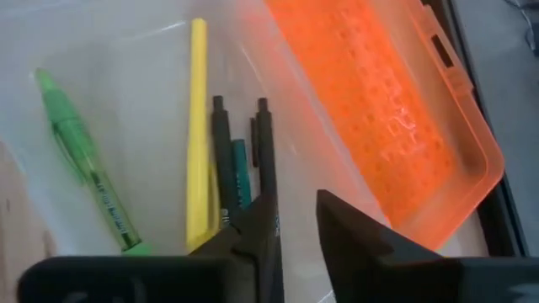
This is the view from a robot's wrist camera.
The forward offset of the yellow pen at x=198, y=126 from the gripper's fingertips along the gripper's axis is 5 cm.
The left-right offset of the yellow pen at x=198, y=126 with respect to the end effector is 5 cm to the left.
Compared with the jaws, the green pen at x=88, y=180 is off to the left.
From where the picture was taken, the green pen at x=88, y=180 is about 14 cm away.
